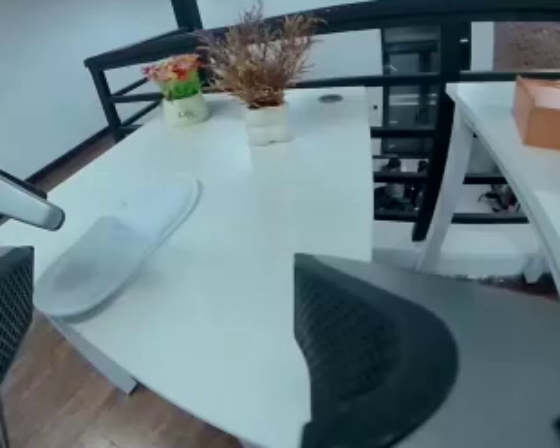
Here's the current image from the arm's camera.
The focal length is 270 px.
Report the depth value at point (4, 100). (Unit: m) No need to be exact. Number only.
1.35
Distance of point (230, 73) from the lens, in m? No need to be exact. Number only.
0.46
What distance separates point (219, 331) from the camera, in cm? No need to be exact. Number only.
29
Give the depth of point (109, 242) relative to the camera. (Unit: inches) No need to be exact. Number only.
15
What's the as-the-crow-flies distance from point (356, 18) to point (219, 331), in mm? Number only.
863
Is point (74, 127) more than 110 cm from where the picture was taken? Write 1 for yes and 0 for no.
1
